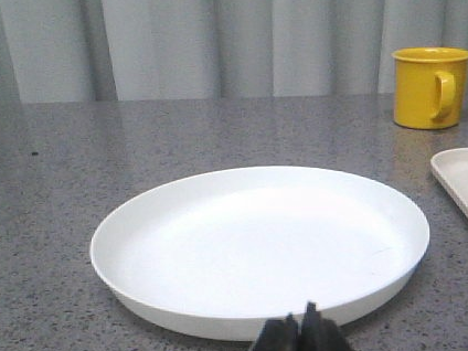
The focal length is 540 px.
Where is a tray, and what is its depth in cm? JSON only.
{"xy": [211, 254], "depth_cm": 31.9}
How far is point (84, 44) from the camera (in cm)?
67.8
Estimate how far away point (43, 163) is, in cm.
48.1
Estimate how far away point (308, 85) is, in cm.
70.3
